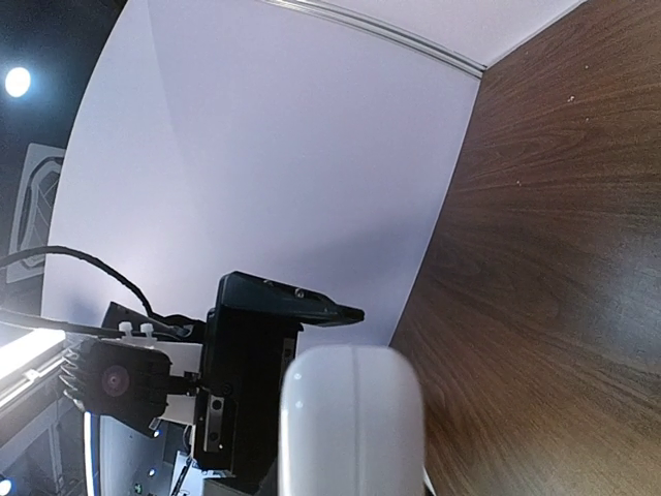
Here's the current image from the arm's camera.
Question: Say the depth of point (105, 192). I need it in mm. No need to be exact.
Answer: 734 mm

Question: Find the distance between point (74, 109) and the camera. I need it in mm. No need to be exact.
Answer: 1842 mm

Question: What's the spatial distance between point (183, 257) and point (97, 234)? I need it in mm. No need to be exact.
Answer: 254 mm

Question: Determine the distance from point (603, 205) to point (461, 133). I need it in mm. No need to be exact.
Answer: 538 mm

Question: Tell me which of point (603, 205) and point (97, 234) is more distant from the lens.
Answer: point (97, 234)

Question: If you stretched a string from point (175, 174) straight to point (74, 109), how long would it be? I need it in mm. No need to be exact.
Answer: 1978 mm

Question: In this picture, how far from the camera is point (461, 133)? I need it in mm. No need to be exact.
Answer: 755 mm

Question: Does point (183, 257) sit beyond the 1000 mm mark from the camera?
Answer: nope

